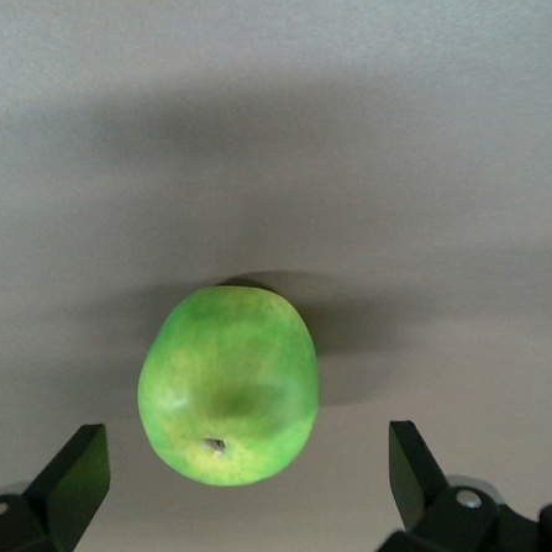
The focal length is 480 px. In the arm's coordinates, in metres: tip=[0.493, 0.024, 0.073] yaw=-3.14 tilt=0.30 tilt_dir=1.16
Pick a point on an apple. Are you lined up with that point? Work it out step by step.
Apple: pixel (230, 378)
Spot straight below the gripper: (255, 403)
Offset right in the image ≈ -0.010 m
Offset up in the image ≈ 0.008 m
Image right, in the arm's axes = (cos(yaw), sin(yaw)) = (cos(-3.14), sin(-3.14)) = (-1.000, -0.002)
Image up, in the arm's axes = (-sin(yaw), cos(yaw)) = (0.002, -1.000)
Move = offset right × image right + offset up × image up = -0.010 × (-1.000, -0.002) + 0.008 × (0.002, -1.000) = (0.010, -0.008) m
Target = tip + move = (0.493, 0.024) + (0.010, -0.008) = (0.503, 0.016) m
Length of the move = √(0.010² + (-0.008)²) = 0.013 m
Lined up (within 0.02 m)? 0.013 < 0.02, so yes
